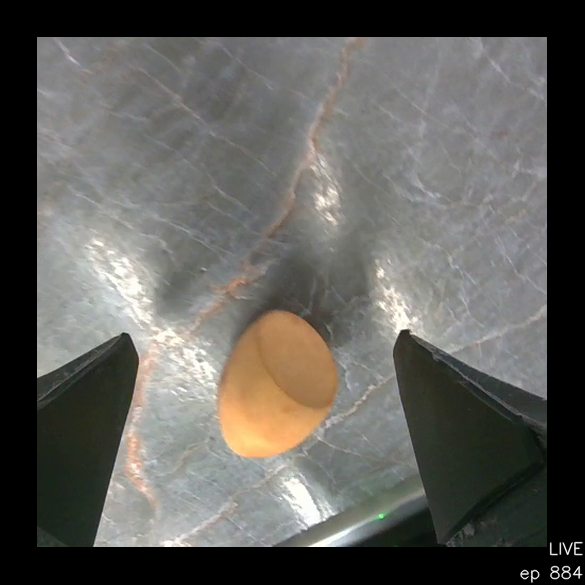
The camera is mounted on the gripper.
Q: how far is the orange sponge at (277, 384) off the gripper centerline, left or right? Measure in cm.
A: Roughly 0.4 centimeters to the right for the orange sponge at (277, 384).
